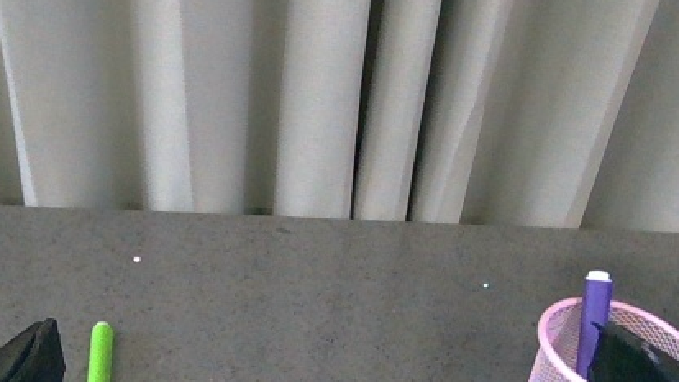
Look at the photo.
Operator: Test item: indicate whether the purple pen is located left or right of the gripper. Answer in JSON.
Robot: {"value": "right"}
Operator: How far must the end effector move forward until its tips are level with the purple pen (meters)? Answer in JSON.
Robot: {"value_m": 0.242}
